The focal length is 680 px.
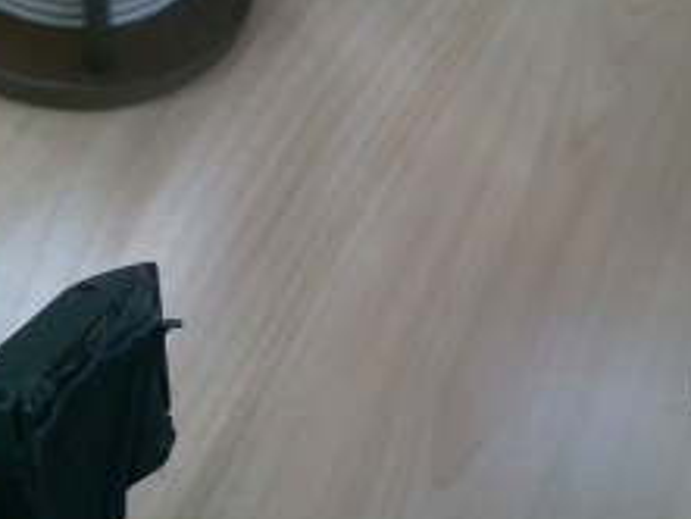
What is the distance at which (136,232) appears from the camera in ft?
0.60

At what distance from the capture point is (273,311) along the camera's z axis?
0.19 metres

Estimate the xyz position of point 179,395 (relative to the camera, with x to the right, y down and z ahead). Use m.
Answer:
(-0.042, 0.035, 0.171)

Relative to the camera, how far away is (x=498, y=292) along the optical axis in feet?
0.68

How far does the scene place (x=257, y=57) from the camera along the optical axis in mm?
214

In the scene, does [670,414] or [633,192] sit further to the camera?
[633,192]

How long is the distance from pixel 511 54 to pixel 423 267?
0.09 meters

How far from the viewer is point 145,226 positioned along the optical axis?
18.5cm

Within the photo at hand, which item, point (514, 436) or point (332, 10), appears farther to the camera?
point (332, 10)

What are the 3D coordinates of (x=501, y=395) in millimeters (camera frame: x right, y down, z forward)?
(46, 40, 195)

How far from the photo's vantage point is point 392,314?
0.20m

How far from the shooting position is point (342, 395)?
183 mm

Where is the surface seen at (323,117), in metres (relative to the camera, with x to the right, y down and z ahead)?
(-0.007, -0.044, 0.213)

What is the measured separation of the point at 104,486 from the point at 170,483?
0.09 meters

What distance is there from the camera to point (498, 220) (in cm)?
21.7

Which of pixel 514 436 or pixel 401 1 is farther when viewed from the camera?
pixel 401 1

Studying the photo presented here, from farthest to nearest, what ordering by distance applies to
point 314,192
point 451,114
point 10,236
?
point 451,114
point 314,192
point 10,236

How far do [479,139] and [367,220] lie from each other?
2.07 inches

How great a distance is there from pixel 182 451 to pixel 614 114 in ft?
0.62

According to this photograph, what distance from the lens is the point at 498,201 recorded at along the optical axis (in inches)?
8.64

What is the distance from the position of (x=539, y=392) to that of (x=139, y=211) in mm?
126

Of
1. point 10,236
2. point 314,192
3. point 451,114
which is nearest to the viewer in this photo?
point 10,236

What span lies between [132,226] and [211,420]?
0.184 ft
